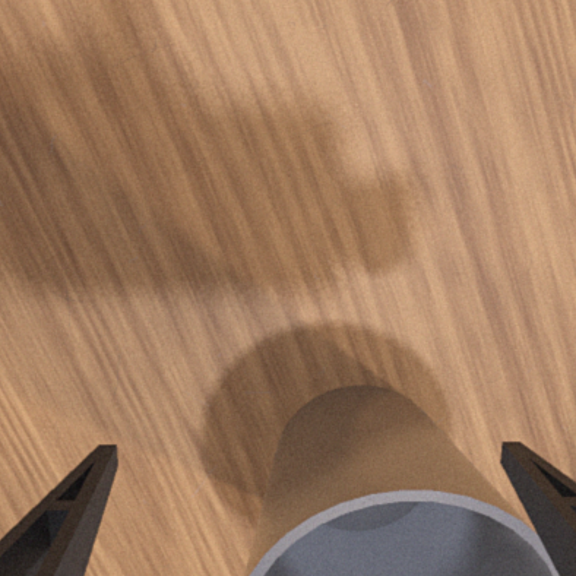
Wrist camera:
ok so the spot at column 113, row 75 and the spot at column 136, row 480, which one is further away from the camera in this shot
=> spot at column 136, row 480
ok so the spot at column 176, row 448 and the spot at column 43, row 98, which one is further away from the camera in this shot
=> spot at column 176, row 448
ok so the spot at column 448, row 9 and the cup @ column 392, row 559, which one is further away from the camera in this shot
=> cup @ column 392, row 559
What distance separates the spot at column 500, row 199 from the camera, in cm? Leave out the unit.
=> 23.0
The spot at column 10, row 291 — depth, in cm? Leave out the unit.
=> 23.3
how far away is the cup @ column 392, row 559 from the spot at column 176, row 448
Report lengths in cm. Leave out the unit.
=> 8.7
